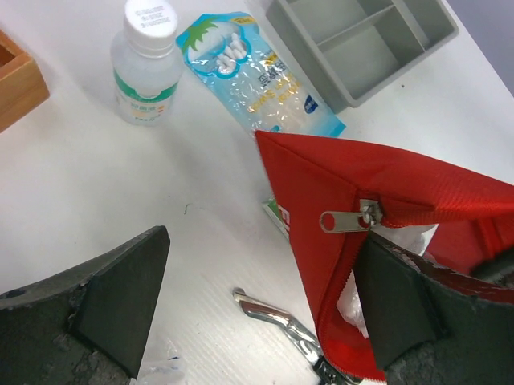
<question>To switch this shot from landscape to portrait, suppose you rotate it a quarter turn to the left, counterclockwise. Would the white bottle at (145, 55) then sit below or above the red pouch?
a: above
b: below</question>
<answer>b: below</answer>
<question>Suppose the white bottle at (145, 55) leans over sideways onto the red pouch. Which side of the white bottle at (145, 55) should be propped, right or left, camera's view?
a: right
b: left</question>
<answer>a: right</answer>
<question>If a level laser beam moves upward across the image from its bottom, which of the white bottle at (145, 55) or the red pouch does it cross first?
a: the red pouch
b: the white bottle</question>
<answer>a: the red pouch</answer>
